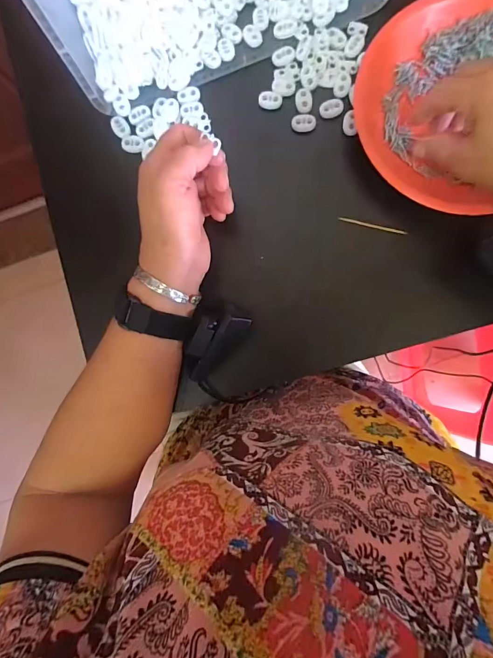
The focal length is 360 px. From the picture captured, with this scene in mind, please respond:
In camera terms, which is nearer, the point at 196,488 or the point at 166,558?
the point at 166,558

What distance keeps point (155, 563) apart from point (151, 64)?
1.322 ft

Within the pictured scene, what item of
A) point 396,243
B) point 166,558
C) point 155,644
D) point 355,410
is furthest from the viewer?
point 396,243

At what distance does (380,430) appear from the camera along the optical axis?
27.0cm

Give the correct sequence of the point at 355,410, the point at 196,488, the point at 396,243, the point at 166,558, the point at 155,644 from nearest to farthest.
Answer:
the point at 155,644 → the point at 166,558 → the point at 196,488 → the point at 355,410 → the point at 396,243

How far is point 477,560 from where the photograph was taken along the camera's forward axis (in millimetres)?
191

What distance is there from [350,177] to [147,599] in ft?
1.210

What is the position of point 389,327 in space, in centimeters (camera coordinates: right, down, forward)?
(15.4, -0.2, 38.8)

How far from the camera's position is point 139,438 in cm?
31.5

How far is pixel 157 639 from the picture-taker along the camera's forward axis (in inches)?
7.14

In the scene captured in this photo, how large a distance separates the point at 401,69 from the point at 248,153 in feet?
0.522

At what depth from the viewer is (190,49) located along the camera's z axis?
0.331 m

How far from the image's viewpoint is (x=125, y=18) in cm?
31.6

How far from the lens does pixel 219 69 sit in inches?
13.26

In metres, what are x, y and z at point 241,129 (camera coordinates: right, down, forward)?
(-0.005, -0.193, 0.342)

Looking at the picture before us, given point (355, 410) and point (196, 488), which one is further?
point (355, 410)

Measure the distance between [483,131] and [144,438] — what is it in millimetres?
349

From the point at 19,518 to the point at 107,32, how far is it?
0.416m

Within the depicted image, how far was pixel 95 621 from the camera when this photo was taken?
21.3cm

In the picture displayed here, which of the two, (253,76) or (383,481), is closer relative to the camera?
(383,481)

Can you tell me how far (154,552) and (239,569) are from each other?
0.172ft

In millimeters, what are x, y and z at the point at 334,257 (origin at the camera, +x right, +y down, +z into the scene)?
(95, -77, 386)

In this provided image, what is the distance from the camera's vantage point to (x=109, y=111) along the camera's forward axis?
1.112ft
